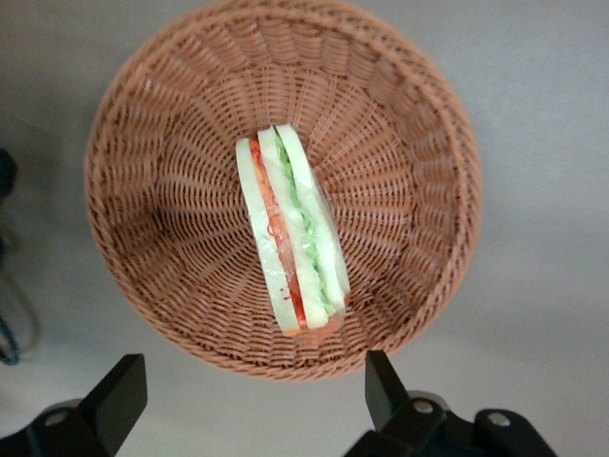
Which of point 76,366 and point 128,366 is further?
point 76,366

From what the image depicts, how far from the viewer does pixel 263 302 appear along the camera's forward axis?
35.1 centimetres

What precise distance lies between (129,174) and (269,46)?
14.8 cm

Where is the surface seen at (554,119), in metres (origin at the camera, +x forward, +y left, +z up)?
(0.297, -0.198, 0.086)

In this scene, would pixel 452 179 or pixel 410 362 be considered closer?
pixel 452 179

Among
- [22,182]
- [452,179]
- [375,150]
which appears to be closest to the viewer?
[452,179]

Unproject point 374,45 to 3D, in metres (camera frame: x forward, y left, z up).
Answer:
(0.237, -0.044, 0.115)

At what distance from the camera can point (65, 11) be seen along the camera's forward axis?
0.979 ft

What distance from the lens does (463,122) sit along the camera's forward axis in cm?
24.7

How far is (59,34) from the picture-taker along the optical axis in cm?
30.4

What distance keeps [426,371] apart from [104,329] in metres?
0.336

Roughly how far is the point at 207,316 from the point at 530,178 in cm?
30.4

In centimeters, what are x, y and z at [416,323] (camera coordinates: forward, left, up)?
(29.7, -8.9, -7.6)

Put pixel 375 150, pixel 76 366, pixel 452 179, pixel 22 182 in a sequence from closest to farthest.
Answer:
pixel 452 179
pixel 375 150
pixel 22 182
pixel 76 366

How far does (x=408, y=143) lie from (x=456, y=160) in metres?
0.049

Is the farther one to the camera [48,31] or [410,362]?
[410,362]

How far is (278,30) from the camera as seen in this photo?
0.830 feet

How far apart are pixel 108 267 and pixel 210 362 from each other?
0.117 m

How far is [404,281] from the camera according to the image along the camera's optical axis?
12.42 inches

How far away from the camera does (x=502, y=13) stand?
0.910ft

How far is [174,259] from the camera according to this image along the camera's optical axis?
1.126 ft

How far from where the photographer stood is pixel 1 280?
0.382 m

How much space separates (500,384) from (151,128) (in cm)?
40.6
